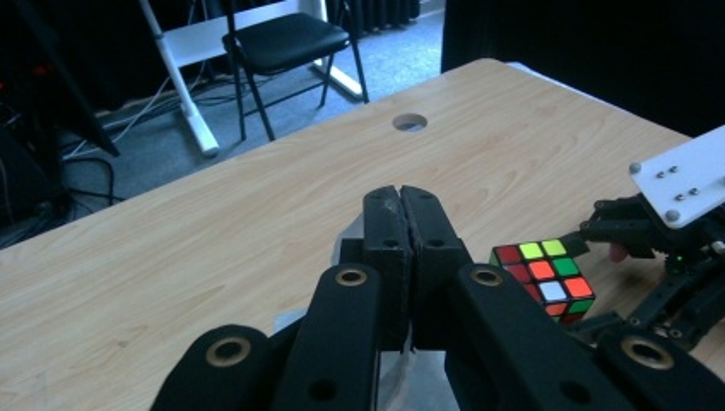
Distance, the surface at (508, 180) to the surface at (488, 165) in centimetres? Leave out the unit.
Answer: 3.5
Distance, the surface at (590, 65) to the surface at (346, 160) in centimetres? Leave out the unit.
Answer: 99.2
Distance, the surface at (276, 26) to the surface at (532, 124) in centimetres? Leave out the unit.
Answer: 112.0
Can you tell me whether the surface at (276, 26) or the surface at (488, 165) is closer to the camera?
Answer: surface at (488, 165)
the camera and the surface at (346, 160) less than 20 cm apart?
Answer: no
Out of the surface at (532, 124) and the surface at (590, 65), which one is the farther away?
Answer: surface at (590, 65)
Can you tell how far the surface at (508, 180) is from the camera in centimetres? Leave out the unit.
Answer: 43.0
